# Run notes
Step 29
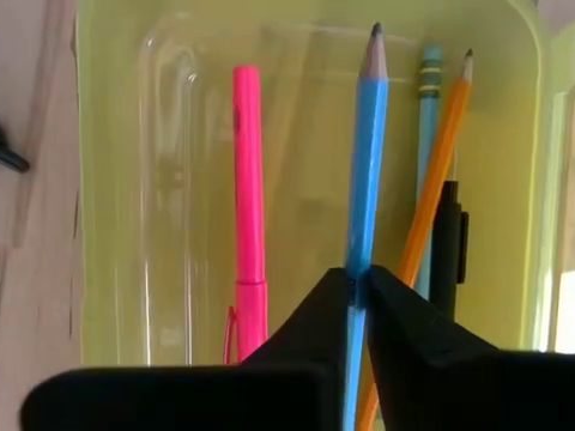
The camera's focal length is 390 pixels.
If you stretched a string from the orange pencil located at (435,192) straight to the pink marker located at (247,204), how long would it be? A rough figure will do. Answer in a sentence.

In the real scene, the orange pencil located at (435,192) and the pink marker located at (247,204) are separated by 71 mm, point to point.

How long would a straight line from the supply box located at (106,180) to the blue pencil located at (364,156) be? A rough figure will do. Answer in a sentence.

Measured point to point, the supply box located at (106,180) and the blue pencil located at (364,156) are 104 mm apart.

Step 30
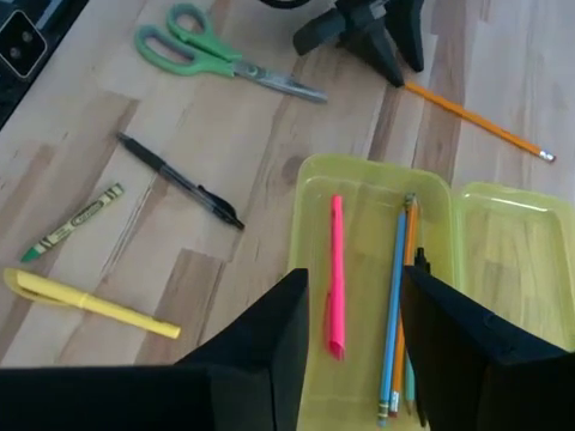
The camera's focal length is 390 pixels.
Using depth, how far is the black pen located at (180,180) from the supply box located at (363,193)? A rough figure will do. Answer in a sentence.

The segment joining the black pen located at (180,180) and the supply box located at (363,193) has a length of 164 mm.

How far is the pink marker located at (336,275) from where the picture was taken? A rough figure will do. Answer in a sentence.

The estimated depth of the pink marker located at (336,275) from the camera is 318 mm.

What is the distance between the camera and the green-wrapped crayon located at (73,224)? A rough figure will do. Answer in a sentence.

The distance between the lens and the green-wrapped crayon located at (73,224) is 322 mm.

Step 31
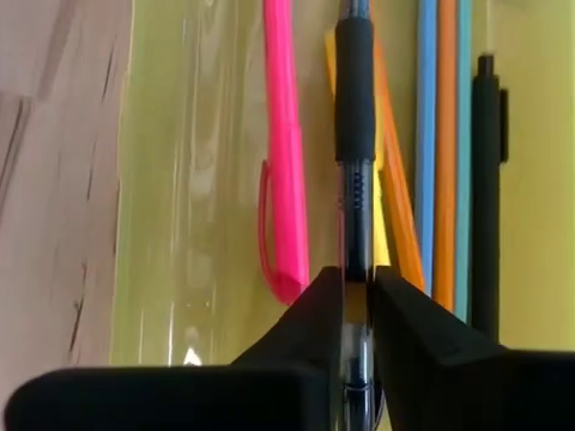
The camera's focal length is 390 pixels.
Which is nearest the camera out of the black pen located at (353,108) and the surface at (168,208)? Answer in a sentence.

Looking at the black pen located at (353,108) and the surface at (168,208), the camera sits closer to the black pen located at (353,108).

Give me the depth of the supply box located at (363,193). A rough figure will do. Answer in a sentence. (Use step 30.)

The range from the camera to the supply box located at (363,193) is 357 mm.

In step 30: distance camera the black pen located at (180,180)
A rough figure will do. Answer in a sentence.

From the look of it, the black pen located at (180,180) is 344 mm from the camera.

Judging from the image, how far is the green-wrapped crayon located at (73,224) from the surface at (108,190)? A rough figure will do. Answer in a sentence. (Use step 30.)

The distance separating the green-wrapped crayon located at (73,224) and the surface at (108,190) is roughly 37 mm.

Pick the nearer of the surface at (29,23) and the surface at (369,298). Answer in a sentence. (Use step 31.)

Between the surface at (369,298) and the surface at (29,23), the nearer to the camera turns out to be the surface at (369,298).

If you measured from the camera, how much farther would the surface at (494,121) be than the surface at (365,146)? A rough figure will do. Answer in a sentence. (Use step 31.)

Measured from the camera, the surface at (494,121) sits behind the surface at (365,146) by 44 mm.

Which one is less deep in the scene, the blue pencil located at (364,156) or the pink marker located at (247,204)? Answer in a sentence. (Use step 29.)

Out of the blue pencil located at (364,156) and the pink marker located at (247,204), closest to the camera is the blue pencil.

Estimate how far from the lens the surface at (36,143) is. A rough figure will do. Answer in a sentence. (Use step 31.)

From where the picture was taken, the surface at (36,143) is about 142 mm away.

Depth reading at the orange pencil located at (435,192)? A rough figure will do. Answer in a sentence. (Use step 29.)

The photo places the orange pencil located at (435,192) at a depth of 143 mm.

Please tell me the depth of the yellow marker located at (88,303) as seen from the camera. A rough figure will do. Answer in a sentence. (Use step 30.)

Relative to the camera, the yellow marker located at (88,303) sits at a depth of 303 mm.

